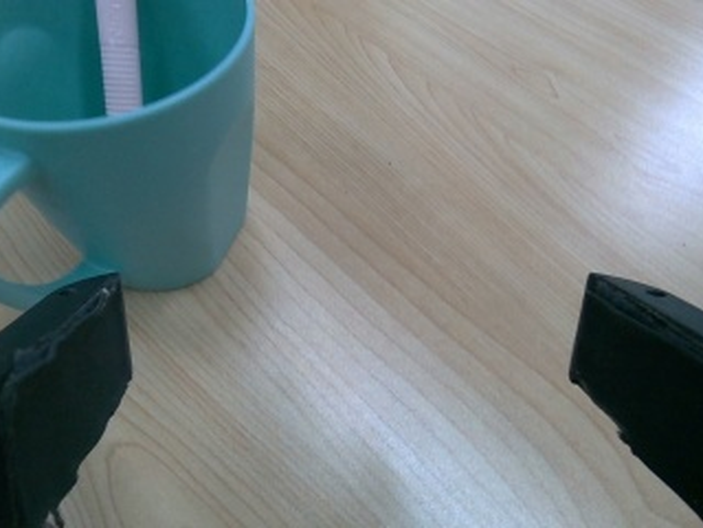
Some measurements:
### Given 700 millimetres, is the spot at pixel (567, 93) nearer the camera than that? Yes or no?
Yes

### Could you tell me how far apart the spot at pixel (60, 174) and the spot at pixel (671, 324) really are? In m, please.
About 0.131 metres

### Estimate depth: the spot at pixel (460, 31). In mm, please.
About 304 millimetres

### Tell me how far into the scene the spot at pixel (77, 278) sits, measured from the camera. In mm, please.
About 164 millimetres

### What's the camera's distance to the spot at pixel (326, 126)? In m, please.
About 0.249 metres

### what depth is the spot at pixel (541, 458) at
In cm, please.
About 18.1 centimetres

